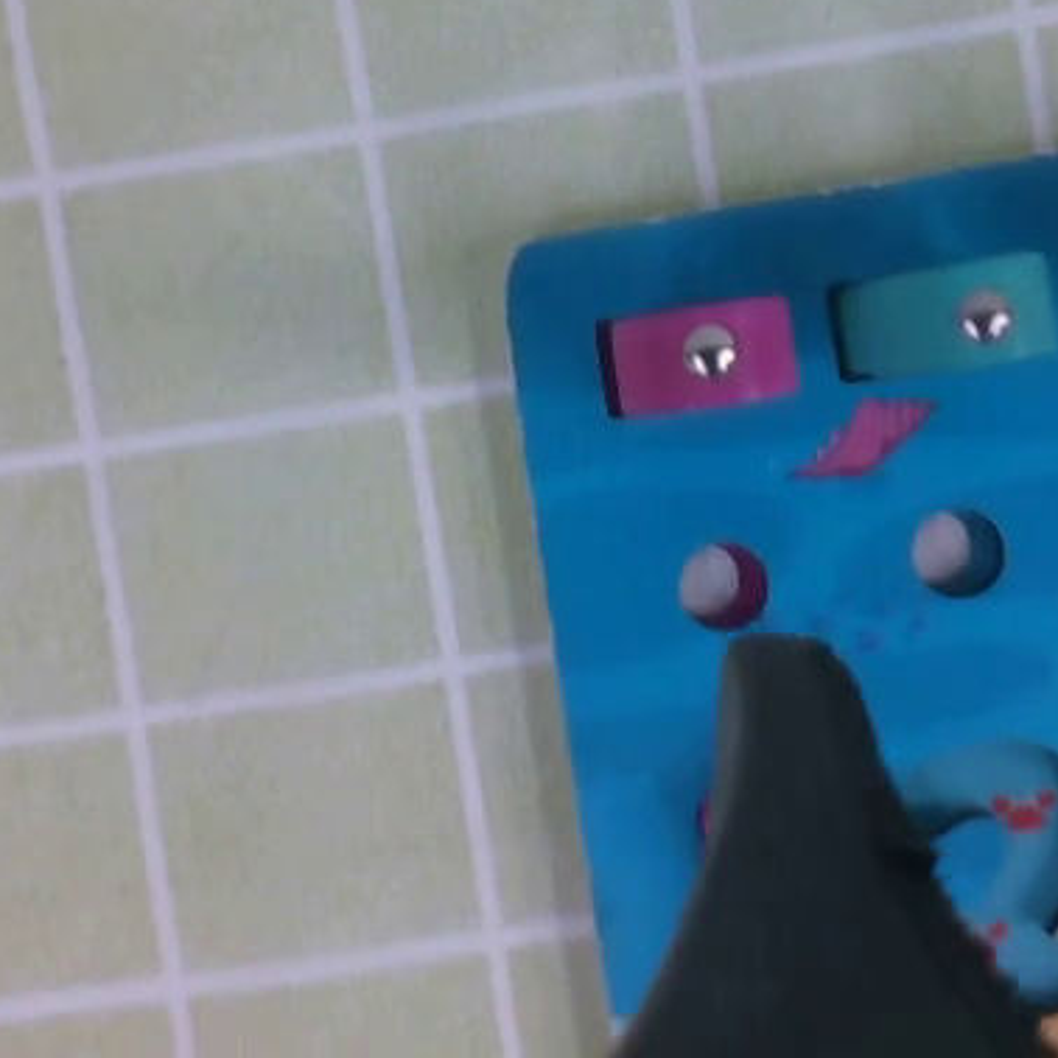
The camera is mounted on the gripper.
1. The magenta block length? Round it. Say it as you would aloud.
Two centimetres
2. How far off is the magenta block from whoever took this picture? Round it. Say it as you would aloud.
Twenty-two centimetres
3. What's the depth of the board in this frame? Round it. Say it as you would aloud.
Twenty-four centimetres
